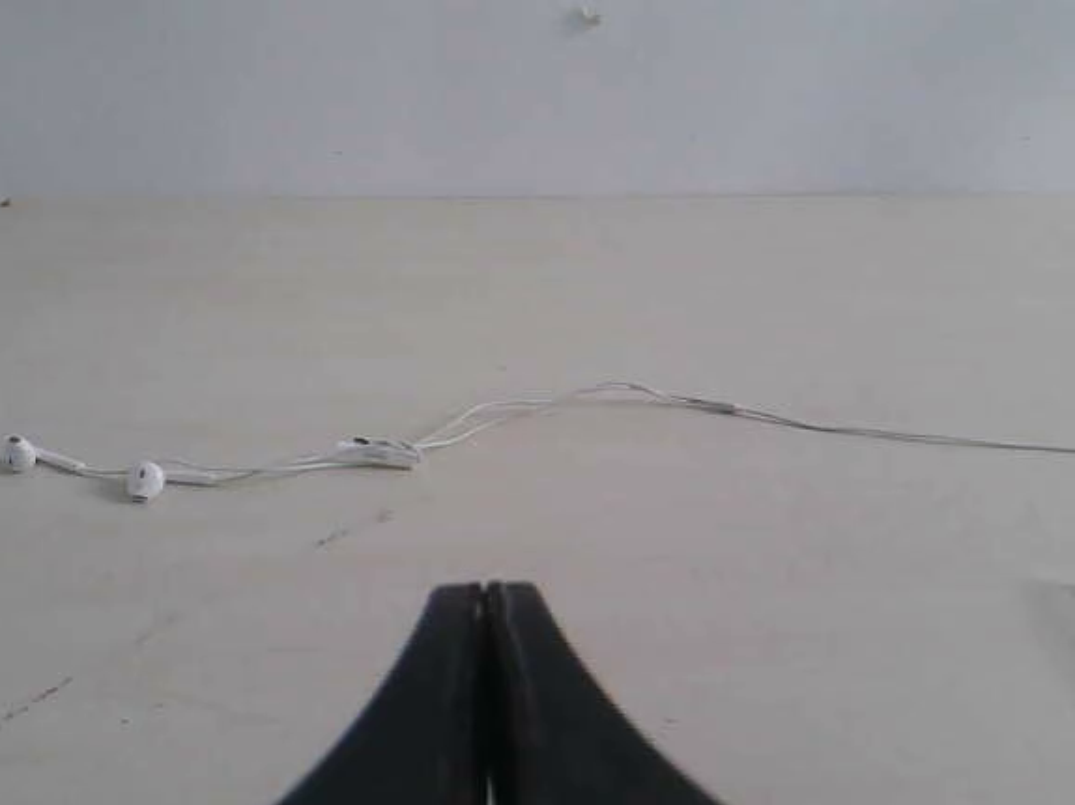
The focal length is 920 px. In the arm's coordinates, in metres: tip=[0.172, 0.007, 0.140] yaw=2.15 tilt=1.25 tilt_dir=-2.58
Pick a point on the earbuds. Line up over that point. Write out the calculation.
Earbuds: pixel (146, 479)
Spot straight below the gripper: below the image
Gap right in the image ≈ -0.130 m
Gap up in the image ≈ 0.215 m
Image right, in the arm's axes = (cos(yaw), sin(yaw)) = (cos(2.15), sin(2.15)) = (-0.547, 0.837)
Image up, in the arm's axes = (-sin(yaw), cos(yaw)) = (-0.837, -0.547)
Move = gap right · image right + gap up · image up = -0.130 · (-0.547, 0.837) + 0.215 · (-0.837, -0.547) = (-0.109, -0.226) m
Target = tip + move = (0.172, 0.007) + (-0.109, -0.226) = (0.063, -0.219) m
Distance to move = √((-0.109)² + (-0.226)²) = 0.251 m
Lined up already (within 0.02 m)? 0.251 ≥ 0.02, so no
